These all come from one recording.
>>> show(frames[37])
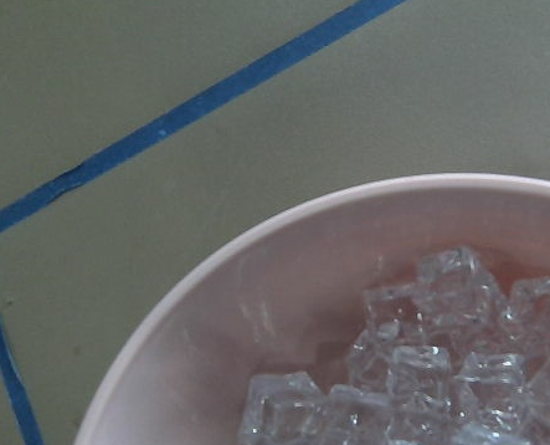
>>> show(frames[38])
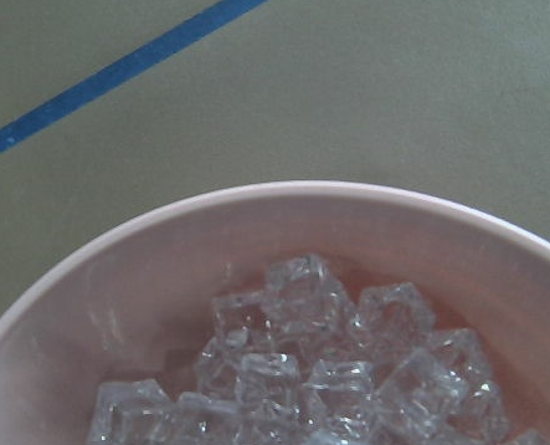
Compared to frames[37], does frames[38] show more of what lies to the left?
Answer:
no
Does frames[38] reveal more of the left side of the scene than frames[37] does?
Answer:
no
